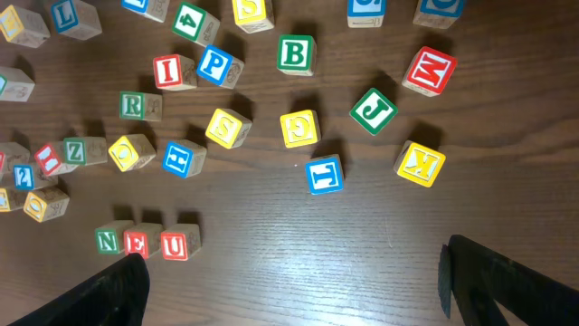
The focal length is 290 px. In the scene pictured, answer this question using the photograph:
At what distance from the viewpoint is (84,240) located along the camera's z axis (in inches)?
15.07

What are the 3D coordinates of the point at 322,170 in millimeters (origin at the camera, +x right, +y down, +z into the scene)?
(32, 8, 265)

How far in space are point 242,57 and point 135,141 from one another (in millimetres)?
147

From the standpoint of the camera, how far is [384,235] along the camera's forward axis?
0.29m

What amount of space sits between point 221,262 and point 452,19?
0.33 metres

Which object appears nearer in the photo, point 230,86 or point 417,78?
point 417,78

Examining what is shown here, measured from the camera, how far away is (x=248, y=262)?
330mm

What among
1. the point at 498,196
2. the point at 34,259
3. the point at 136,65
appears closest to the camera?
the point at 498,196

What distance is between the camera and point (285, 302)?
1.070ft

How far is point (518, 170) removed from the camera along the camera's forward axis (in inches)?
10.01

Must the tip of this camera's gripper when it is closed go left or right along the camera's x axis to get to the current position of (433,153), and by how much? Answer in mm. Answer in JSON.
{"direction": "right", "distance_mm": 122}

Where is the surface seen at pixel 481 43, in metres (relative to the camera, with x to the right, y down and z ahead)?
(0.167, -0.101, 0.249)

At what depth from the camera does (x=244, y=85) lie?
0.30 metres

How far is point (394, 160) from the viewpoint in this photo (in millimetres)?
278

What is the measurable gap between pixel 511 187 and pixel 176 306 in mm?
385

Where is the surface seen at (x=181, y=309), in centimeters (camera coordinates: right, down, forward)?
(-13.1, 18.3, 36.2)

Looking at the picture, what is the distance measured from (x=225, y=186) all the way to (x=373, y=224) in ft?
0.53

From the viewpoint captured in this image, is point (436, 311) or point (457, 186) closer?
point (457, 186)

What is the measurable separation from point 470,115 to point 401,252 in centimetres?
14.3

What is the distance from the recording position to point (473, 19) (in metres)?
0.25

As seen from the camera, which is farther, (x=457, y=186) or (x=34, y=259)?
(x=34, y=259)

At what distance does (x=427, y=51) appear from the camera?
232 millimetres

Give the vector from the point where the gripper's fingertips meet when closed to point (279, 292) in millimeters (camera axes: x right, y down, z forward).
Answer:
(-8, 112, 231)

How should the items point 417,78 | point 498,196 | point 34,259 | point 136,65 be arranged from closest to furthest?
1. point 417,78
2. point 498,196
3. point 136,65
4. point 34,259

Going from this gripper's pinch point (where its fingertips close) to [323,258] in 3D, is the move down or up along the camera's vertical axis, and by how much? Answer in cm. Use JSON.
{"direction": "down", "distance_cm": 6.7}

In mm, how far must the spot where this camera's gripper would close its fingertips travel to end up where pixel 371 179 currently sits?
209

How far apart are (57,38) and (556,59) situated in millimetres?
513
